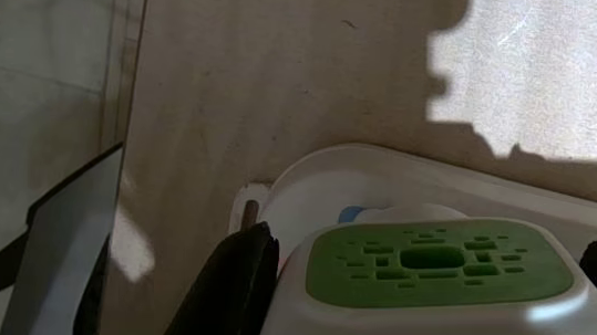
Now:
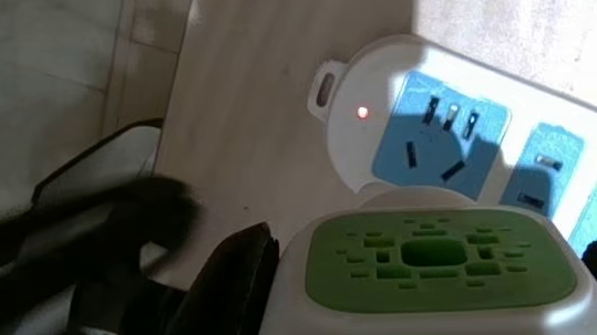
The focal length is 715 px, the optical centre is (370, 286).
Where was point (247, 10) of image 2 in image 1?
[203, 124]
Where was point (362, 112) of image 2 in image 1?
hidden
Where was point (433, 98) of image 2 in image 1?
hidden
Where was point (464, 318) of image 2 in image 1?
on the gripper
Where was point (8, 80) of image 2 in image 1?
out of view
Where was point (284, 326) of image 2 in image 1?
on the gripper
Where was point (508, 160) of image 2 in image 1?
hidden
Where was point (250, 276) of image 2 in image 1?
on the gripper
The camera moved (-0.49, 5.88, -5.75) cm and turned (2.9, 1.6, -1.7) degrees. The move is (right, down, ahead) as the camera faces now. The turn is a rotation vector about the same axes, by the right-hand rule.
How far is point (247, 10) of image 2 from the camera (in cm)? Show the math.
Match in image 1: (203, 124)
Lens distortion: small
With the camera's turn undone = (203, 124) rotated by (-2.9, -1.6, 1.7) degrees = (188, 156)
Parallax in y = 156 - 10 = 146 px
Pixels from centre = 156 - 286 = -130 px
Depth = (focal length * move down - pixels from centre * move ahead) / parallax = (715 * 5.88 - (-130) * (-5.75)) / 146 = (4204.2 - 747.5) / 146 = 3456.7 / 146 = 23.7 cm
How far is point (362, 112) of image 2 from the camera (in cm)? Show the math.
Match in image 1: hidden, so can't triangulate
Depth by eye ≈ 22.5 cm
